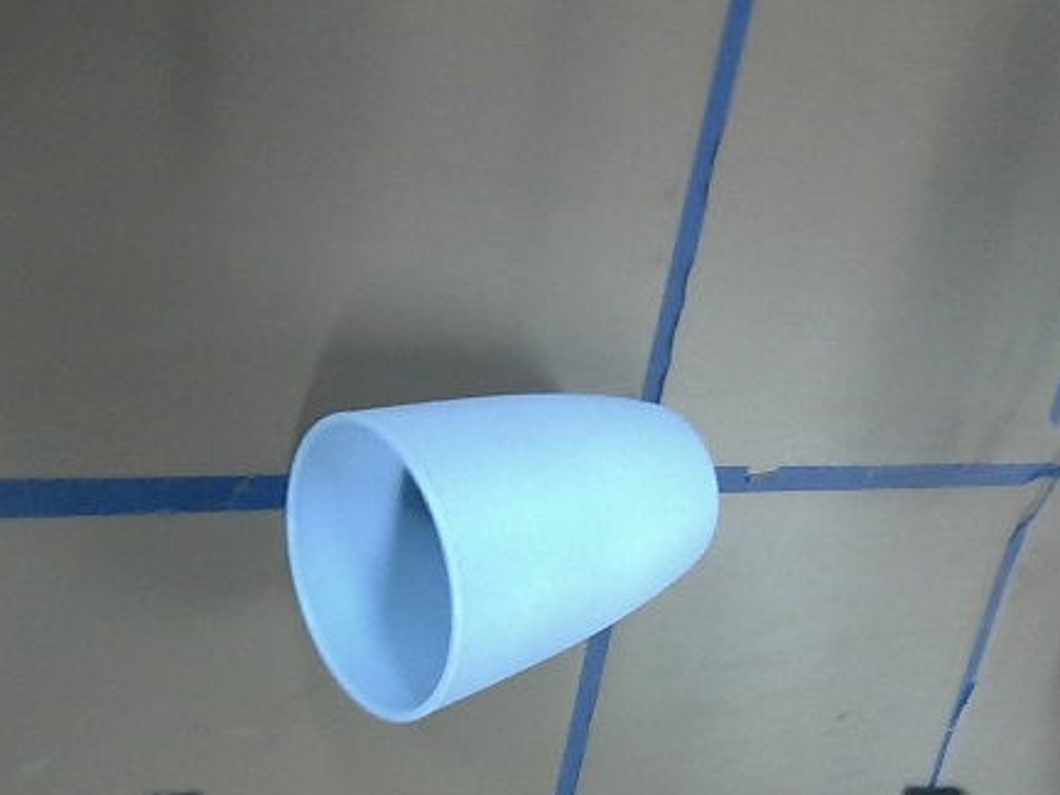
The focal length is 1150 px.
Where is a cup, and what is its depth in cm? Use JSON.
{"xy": [467, 536], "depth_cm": 27.6}
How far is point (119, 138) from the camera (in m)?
0.28
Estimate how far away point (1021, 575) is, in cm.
50.8
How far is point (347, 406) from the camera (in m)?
0.33
